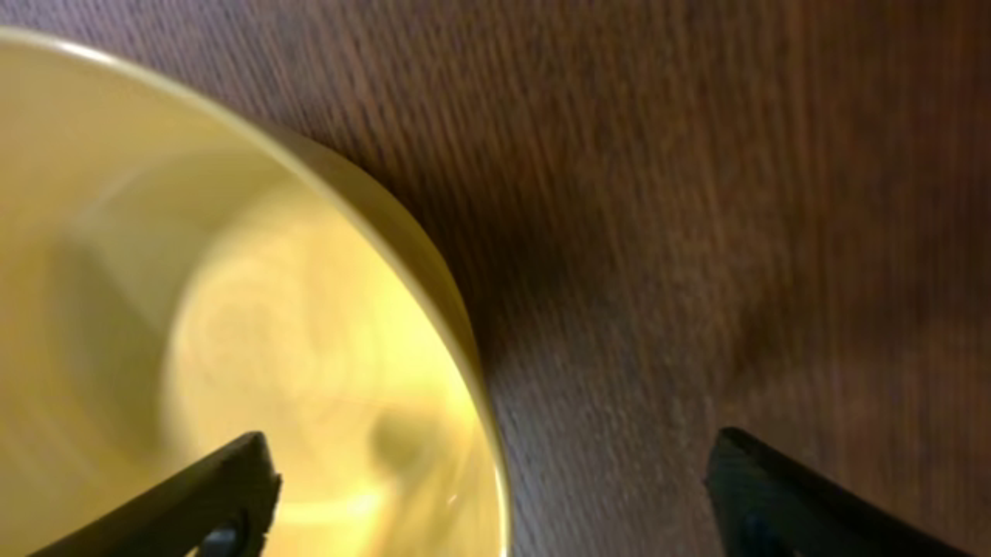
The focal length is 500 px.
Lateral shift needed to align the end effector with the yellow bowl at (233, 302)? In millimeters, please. 58 millimetres left or so.
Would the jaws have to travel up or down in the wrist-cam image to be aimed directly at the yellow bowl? The answer is up.
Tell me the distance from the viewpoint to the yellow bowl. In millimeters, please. The yellow bowl sits about 111 millimetres away.
